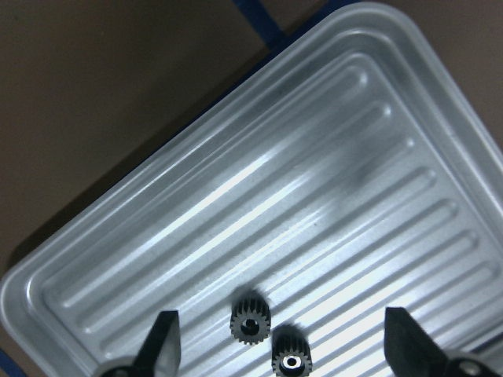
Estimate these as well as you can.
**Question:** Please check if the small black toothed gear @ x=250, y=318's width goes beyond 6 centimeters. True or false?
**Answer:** false

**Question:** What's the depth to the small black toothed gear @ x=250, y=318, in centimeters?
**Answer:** 20.3 centimeters

